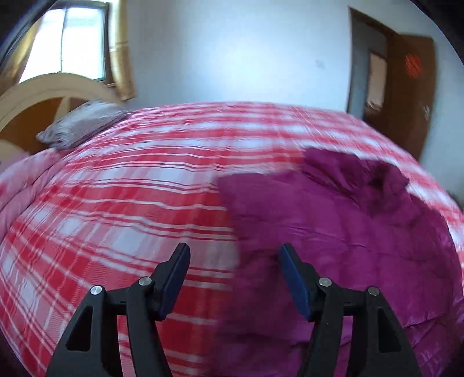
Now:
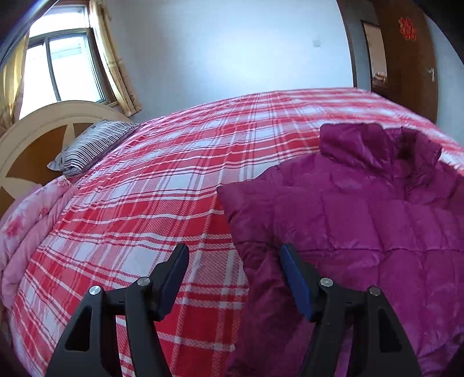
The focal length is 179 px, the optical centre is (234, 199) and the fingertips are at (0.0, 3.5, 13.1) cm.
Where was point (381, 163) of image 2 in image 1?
[352, 188]
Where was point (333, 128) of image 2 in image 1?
[315, 152]
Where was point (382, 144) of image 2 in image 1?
[354, 172]
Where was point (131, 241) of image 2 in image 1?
[120, 222]
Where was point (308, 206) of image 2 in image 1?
[295, 209]
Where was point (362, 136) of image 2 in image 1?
[339, 162]
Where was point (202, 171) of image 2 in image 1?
[191, 169]
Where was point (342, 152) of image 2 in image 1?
[319, 173]
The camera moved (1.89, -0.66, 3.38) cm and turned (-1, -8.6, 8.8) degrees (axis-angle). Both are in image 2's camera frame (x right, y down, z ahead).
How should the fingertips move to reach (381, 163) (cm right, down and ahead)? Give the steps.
In image 1: (352, 188)
Lens distortion: too large to triangulate
Depth by eye: about 16.6 cm
Right of the camera: about 18.7 cm
Down from the camera: about -4.5 cm
From the fingertips = (right, down, depth) - fingertips = (18.7, -4.5, 16.6) - (0.0, 3.5, 13.1) = (18.7, -8.0, 3.5) cm
Is that point where the fingertips would close? no
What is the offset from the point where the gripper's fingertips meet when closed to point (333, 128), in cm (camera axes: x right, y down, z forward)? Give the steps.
In image 1: (315, 152)
Lens distortion: too large to triangulate
Depth by eye: about 21.0 cm
Right of the camera: about 14.1 cm
Down from the camera: about -10.0 cm
From the fingertips = (right, down, depth) - fingertips = (14.1, -10.0, 21.0) - (0.0, 3.5, 13.1) = (14.1, -13.5, 7.9) cm
Is that point where the fingertips would close? no
